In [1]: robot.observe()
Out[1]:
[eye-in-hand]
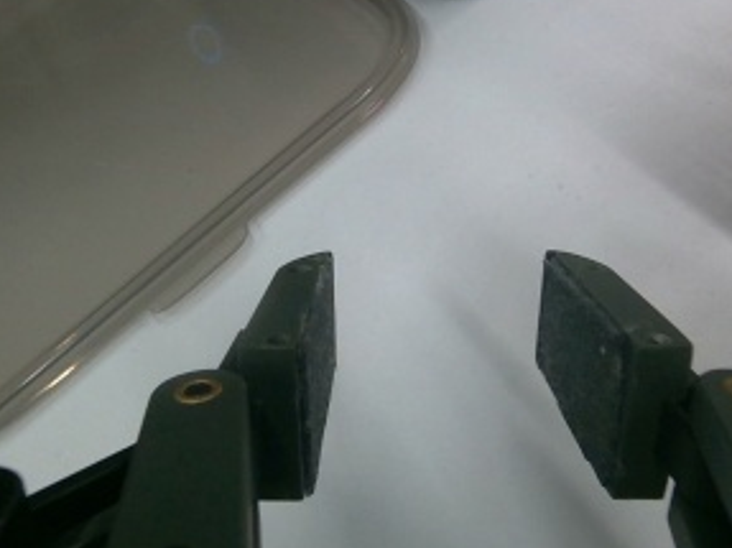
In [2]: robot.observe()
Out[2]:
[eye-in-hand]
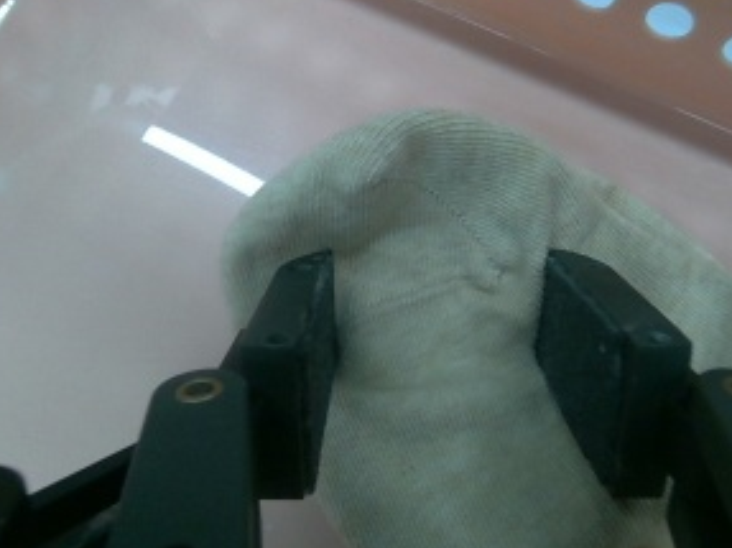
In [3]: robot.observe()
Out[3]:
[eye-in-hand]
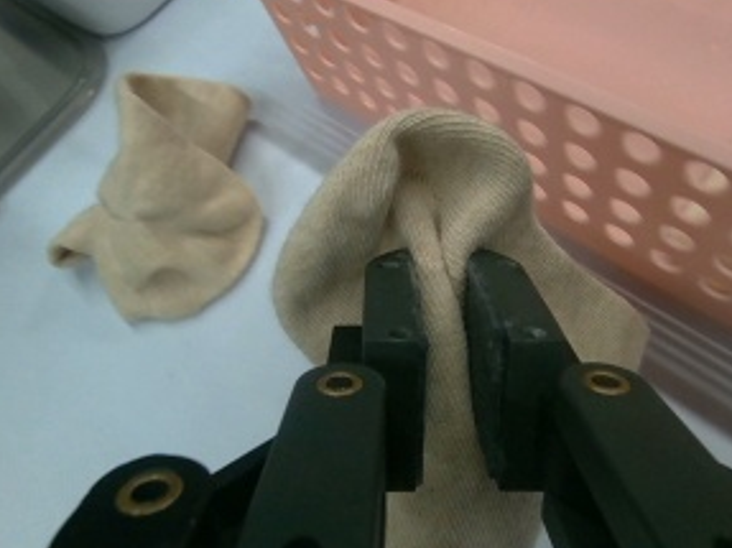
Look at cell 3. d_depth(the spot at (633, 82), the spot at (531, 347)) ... 0.131 m.
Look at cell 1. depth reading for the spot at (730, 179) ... 0.144 m.
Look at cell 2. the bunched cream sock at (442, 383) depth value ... 0.093 m.
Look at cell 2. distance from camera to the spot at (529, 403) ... 0.091 m.
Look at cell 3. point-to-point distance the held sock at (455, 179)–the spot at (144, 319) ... 0.162 m.
